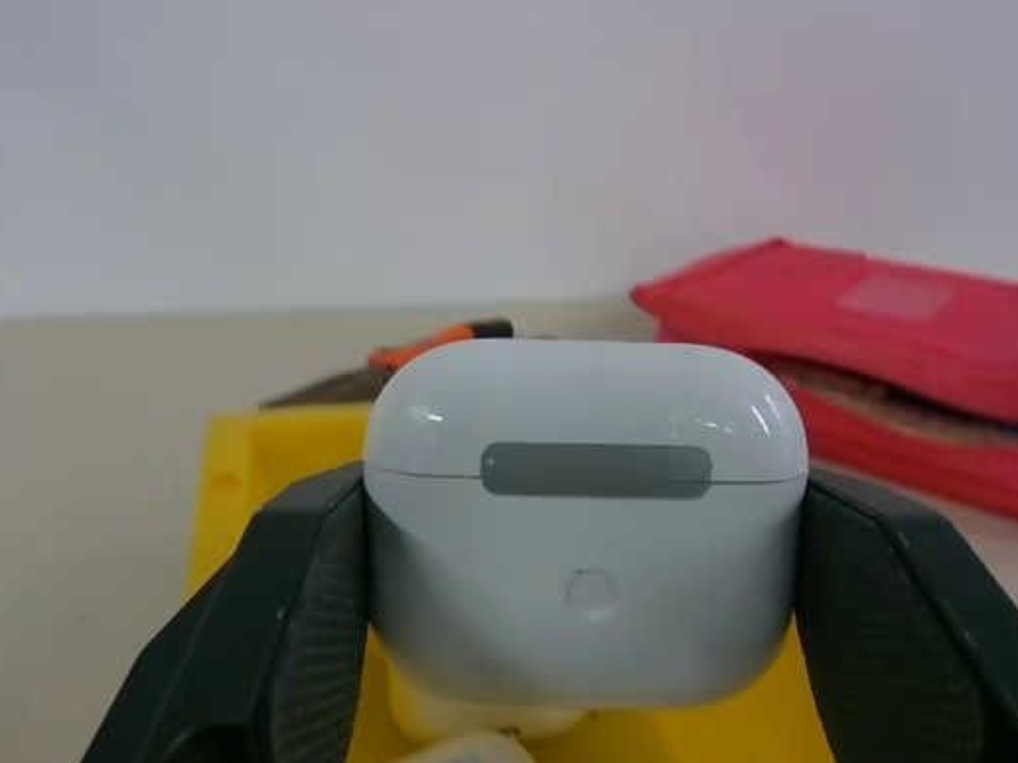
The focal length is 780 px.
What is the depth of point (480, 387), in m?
0.088
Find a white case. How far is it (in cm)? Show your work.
Pixel: (586, 519)
Opposite edges: (369, 536), (800, 512)
Apparent size = sqrt((800 - 369)^2 + (536 - 512)^2) = 432 px
Physical size: about 4.9 cm
Depth = focal length * physical size / apparent size = 780 * 4.9 / 432 = 8.8 cm
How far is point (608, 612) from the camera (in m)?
0.087
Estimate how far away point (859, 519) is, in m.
0.078
